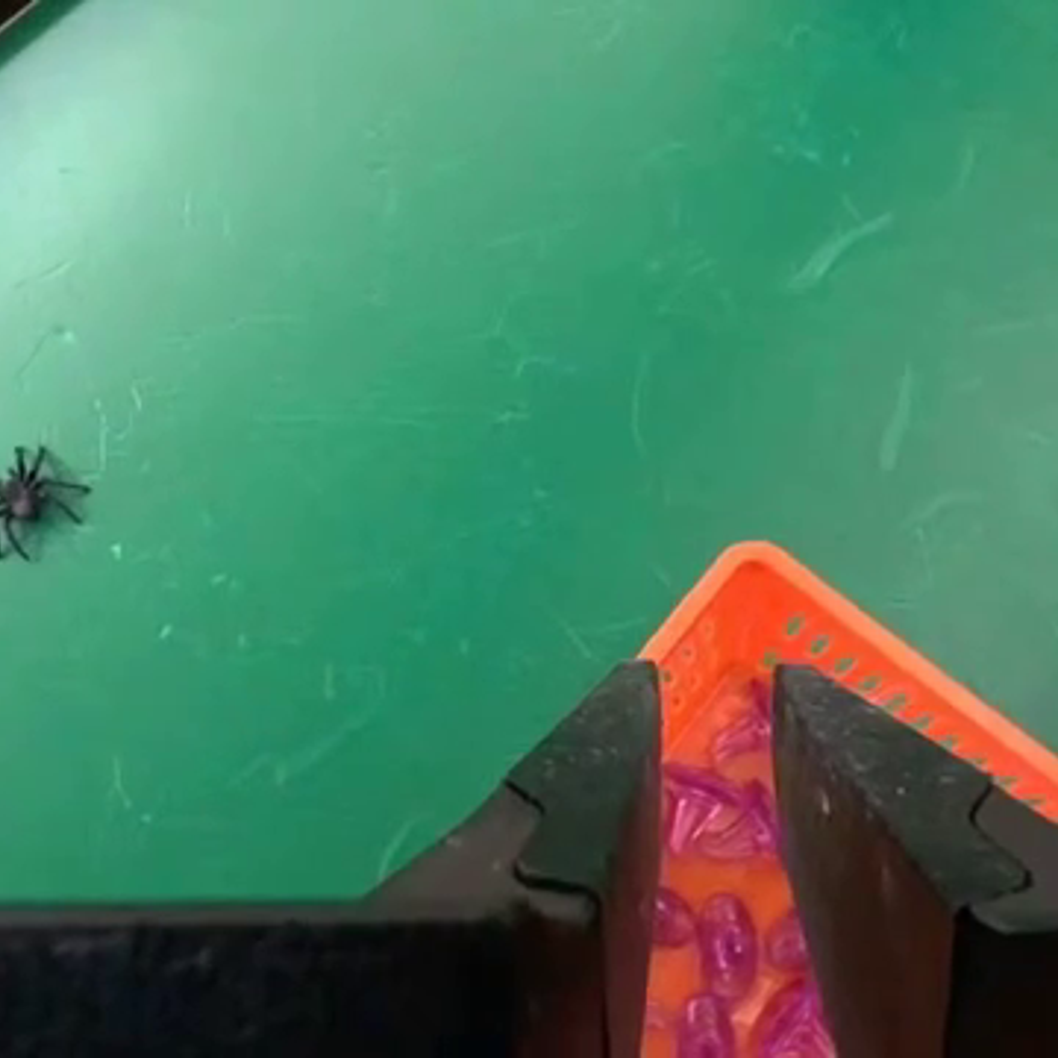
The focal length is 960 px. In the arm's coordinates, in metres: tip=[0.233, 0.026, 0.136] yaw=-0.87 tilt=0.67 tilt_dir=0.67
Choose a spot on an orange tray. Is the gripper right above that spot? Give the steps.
Orange tray: at (762, 615)
Where the gripper would land: (660, 789)
Gap right in the picture ≈ 0.022 m
Gap up in the picture ≈ 0.036 m
Picture right, in the arm's axes = (cos(yaw), sin(yaw)) = (cos(-0.87), sin(-0.87)) = (0.645, -0.764)
Picture up, in the arm's axes = (-sin(yaw), cos(yaw)) = (0.764, 0.645)
Move = gap right × picture right + gap up × picture up = 0.022 × (0.645, -0.764) + 0.036 × (0.764, 0.645) = (0.042, 0.006) m
Goal = tip + move = (0.233, 0.026) + (0.042, 0.006) = (0.275, 0.032) m
Length of the move = √(0.042² + 0.006²) = 0.042 m
Lined up (within 0.02 m)? 0.042 ≥ 0.02, so no
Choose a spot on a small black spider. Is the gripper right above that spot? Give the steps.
Small black spider: at (19, 498)
Where the gripper would land: (660, 789)
Gap right in the picture ≈ -0.182 m
Gap up in the picture ≈ 0.080 m
Picture right, in the arm's axes = (cos(yaw), sin(yaw)) = (cos(-0.87), sin(-0.87)) = (0.645, -0.764)
Picture up, in the arm's axes = (-sin(yaw), cos(yaw)) = (0.764, 0.645)
Move = gap right × picture right + gap up × picture up = -0.182 × (0.645, -0.764) + 0.080 × (0.764, 0.645) = (-0.056, 0.191) m
Goal = tip + move = (0.233, 0.026) + (-0.056, 0.191) = (0.177, 0.217) m
Length of the move = √((-0.056)² + 0.191²) = 0.199 m
Lined up (within 0.02 m)? 0.199 ≥ 0.02, so no
